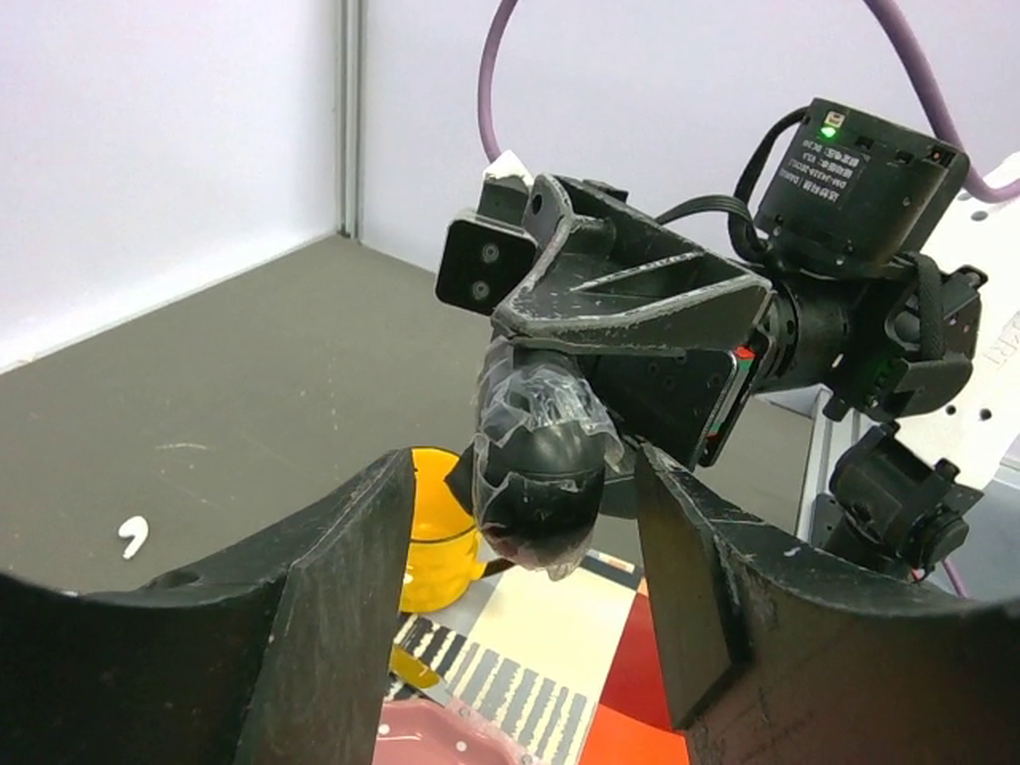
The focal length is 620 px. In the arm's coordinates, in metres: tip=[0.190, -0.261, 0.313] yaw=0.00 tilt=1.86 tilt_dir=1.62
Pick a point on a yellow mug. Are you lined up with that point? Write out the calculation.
Yellow mug: pixel (443, 564)
Where the gripper would land if it went straight down: (522, 463)
Error right in the image ≈ -0.024 m
Error up in the image ≈ 0.162 m, after correcting for the viewing angle (in raw pixels, the point is below the landing spot)
Image right, in the arm's axes = (cos(yaw), sin(yaw)) = (cos(0.00), sin(0.00)) = (1.000, 0.000)
Image up, in the arm's axes = (-sin(yaw), cos(yaw)) = (0.000, 1.000)
Move = error right × image right + error up × image up = -0.024 × (1.000, 0.000) + 0.162 × (0.000, 1.000) = (-0.024, 0.162) m
Target = tip + move = (0.190, -0.261) + (-0.024, 0.162) = (0.166, -0.099) m
Distance to move = √((-0.024)² + 0.162²) = 0.164 m
Lined up (within 0.02 m)? 0.164 ≥ 0.02, so no
